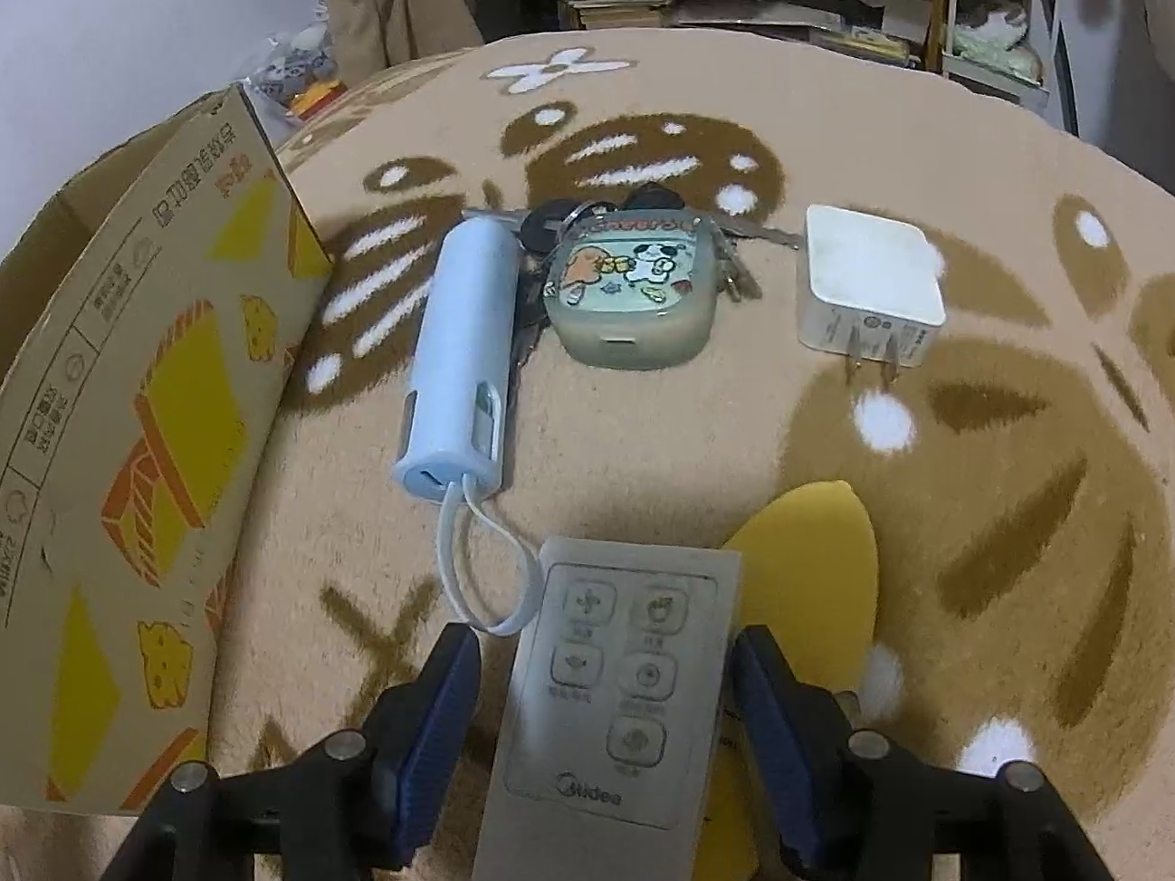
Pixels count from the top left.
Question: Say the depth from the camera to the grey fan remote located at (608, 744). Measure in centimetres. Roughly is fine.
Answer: ~10 centimetres.

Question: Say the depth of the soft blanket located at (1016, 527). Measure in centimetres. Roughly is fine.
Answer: ~13 centimetres.

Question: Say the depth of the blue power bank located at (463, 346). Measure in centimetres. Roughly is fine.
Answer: ~16 centimetres.

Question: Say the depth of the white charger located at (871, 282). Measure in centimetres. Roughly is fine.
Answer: ~15 centimetres.

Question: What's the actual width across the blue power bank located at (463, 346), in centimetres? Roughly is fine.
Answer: ~3 centimetres.

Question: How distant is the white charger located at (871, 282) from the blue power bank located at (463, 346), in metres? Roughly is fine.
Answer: ~0.12 metres.

